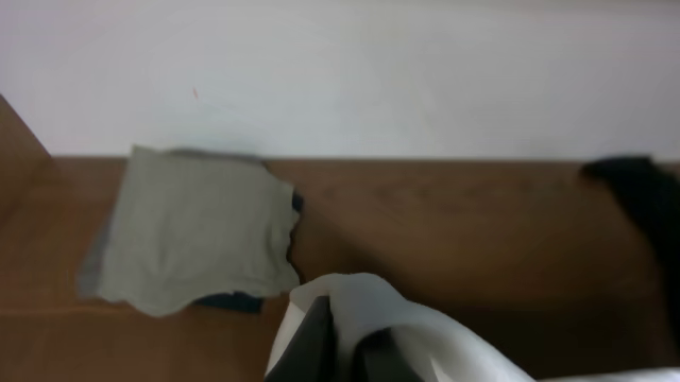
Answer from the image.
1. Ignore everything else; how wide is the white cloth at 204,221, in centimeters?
27.2 cm
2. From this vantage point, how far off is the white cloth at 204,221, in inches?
21.9 in
